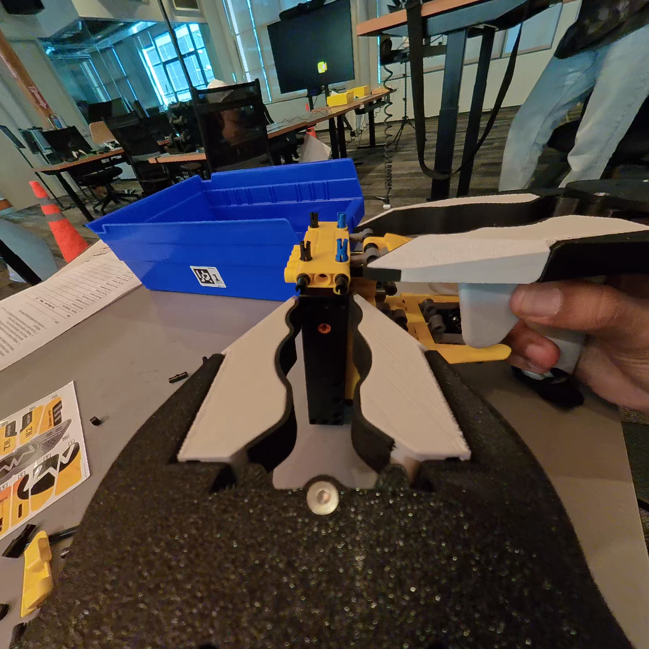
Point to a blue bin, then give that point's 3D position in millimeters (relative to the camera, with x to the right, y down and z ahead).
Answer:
[210, 253], at (-124, -78, 296)

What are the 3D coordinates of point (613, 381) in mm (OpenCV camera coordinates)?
(154, 30, 146)

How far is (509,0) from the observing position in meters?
0.880

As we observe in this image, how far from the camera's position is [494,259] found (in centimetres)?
10.1

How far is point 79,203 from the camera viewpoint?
3.396 metres

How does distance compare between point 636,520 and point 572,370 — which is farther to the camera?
point 572,370

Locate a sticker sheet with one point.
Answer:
(38, 453)

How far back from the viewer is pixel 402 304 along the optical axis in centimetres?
17.5

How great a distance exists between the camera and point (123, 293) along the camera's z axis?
0.396 metres

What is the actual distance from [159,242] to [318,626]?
0.357m

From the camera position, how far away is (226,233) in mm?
266

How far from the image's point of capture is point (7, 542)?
0.559 ft

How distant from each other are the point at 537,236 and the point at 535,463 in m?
0.081

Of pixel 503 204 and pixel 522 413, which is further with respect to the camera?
pixel 522 413

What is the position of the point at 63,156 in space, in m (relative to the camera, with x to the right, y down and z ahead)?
(-3.209, -2.065, 3.350)

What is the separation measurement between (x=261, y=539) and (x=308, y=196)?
0.443 metres

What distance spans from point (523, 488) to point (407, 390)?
0.032 meters

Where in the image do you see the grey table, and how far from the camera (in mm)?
[147, 344], 301 mm

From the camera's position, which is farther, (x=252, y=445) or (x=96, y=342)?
(x=96, y=342)

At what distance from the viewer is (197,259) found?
1.024 feet
